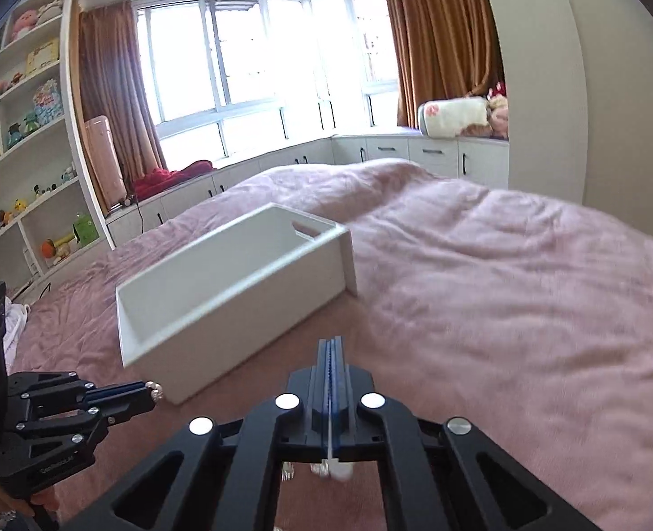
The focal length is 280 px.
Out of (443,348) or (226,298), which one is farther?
(443,348)

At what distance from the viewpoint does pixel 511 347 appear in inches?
9.96

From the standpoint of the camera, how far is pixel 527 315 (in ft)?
0.922

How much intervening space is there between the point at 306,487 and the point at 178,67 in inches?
103.11

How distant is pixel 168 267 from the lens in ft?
1.165

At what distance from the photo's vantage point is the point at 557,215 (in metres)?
0.469

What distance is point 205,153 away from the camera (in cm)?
204.5

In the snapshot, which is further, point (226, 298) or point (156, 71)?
point (156, 71)

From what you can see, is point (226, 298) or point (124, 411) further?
point (226, 298)

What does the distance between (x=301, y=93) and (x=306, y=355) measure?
2930 millimetres

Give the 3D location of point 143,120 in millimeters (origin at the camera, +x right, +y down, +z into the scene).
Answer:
(-1280, -1025, 1416)

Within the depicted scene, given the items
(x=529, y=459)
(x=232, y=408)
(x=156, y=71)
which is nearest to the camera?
(x=529, y=459)

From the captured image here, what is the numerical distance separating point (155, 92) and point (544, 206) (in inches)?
97.50

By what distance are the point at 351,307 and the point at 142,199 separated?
1555 millimetres

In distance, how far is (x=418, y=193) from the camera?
647 mm

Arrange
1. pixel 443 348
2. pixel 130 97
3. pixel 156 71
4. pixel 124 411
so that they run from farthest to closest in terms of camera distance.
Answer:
pixel 156 71 → pixel 130 97 → pixel 443 348 → pixel 124 411

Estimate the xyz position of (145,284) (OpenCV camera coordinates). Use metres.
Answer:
(-0.262, 0.025, 0.337)

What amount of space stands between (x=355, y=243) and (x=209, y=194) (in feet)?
4.591

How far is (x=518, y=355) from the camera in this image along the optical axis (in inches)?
9.49

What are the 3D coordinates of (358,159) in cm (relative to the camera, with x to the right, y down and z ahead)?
(24.5, -82.6, 203.6)

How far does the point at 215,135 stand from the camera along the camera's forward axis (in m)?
2.049

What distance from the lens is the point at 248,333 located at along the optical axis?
29.5 cm

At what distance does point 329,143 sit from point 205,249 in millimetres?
2028
